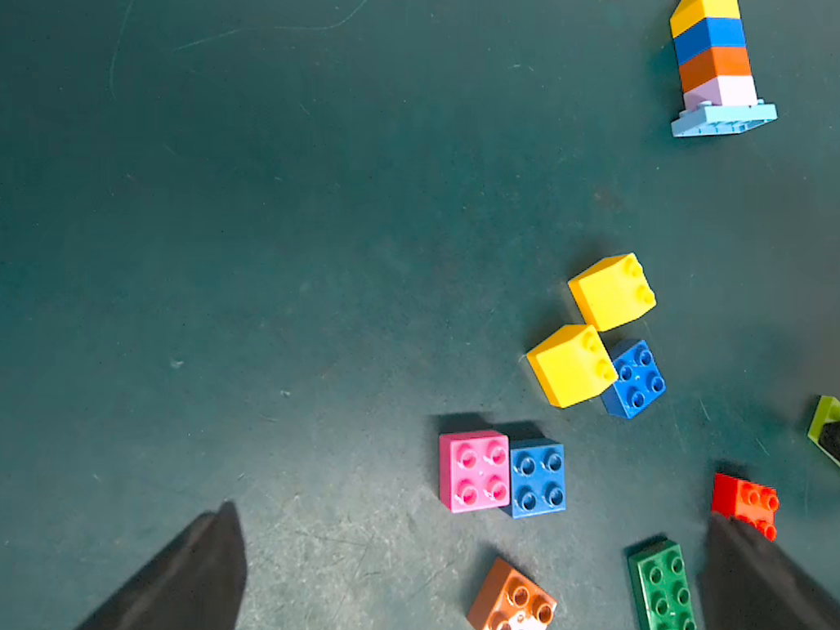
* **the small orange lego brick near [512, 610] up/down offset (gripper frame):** Down 7.2 in.
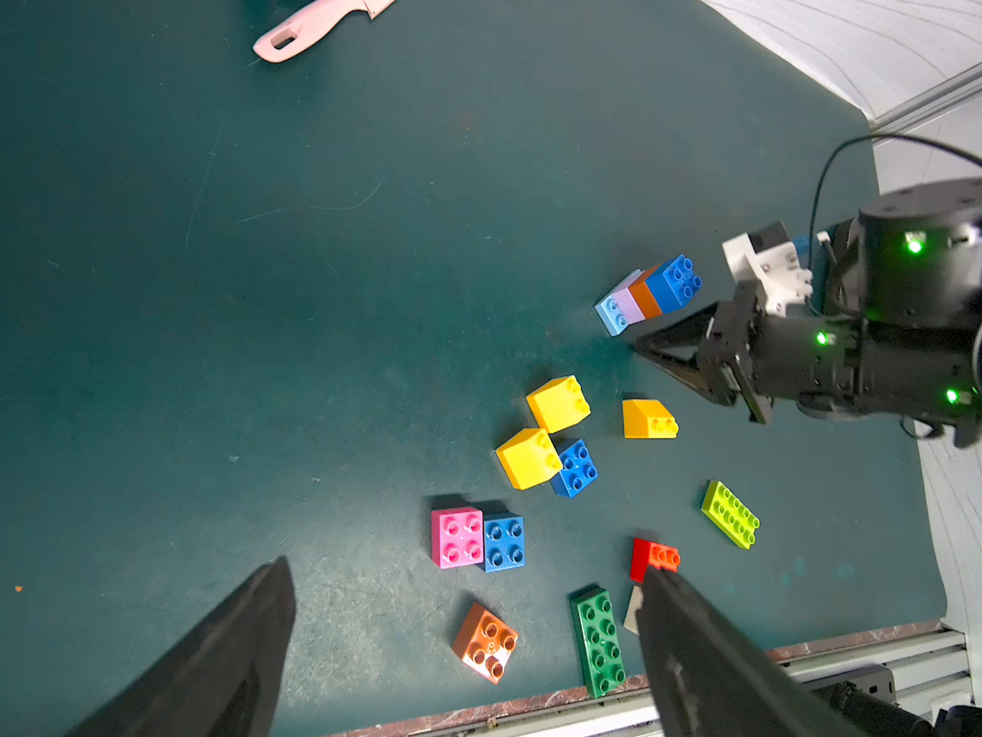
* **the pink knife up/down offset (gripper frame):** Up 5.5 in.
